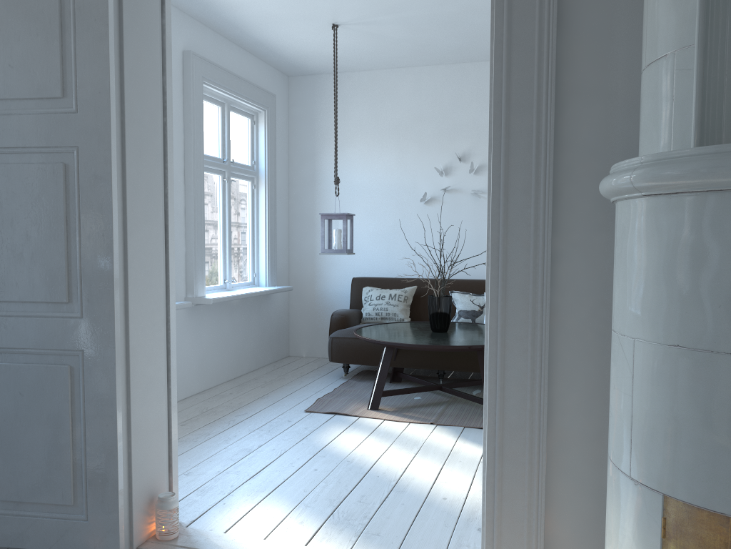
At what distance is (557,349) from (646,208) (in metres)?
0.63

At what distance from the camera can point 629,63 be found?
69.9 inches

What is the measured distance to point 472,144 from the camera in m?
5.83

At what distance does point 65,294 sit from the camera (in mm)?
2251

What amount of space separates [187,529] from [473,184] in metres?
4.19

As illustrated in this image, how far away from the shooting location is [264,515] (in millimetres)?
2692

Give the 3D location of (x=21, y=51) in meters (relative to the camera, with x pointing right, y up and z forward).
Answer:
(-1.20, 0.82, 2.21)

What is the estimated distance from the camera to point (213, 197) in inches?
204

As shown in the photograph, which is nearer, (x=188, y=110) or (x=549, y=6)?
(x=549, y=6)

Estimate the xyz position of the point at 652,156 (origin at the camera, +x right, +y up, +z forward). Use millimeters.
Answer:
(601, 272, 1325)

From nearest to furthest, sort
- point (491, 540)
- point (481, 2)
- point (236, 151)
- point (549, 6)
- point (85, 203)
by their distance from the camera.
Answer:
point (549, 6)
point (491, 540)
point (85, 203)
point (481, 2)
point (236, 151)

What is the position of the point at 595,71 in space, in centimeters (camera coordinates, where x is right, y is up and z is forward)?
(66, 61, 180)

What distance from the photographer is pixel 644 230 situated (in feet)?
4.50

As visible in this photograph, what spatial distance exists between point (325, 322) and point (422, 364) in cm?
156

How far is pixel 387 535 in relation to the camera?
2518 mm

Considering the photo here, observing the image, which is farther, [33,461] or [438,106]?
[438,106]

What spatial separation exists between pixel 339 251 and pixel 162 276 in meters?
2.42

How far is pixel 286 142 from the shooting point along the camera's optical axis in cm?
632

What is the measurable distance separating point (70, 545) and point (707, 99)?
2445 millimetres

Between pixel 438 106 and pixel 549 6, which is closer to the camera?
pixel 549 6

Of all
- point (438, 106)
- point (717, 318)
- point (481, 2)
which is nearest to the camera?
point (717, 318)

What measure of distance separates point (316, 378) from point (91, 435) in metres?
3.21

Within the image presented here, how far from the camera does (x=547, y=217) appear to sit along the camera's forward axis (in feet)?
5.94
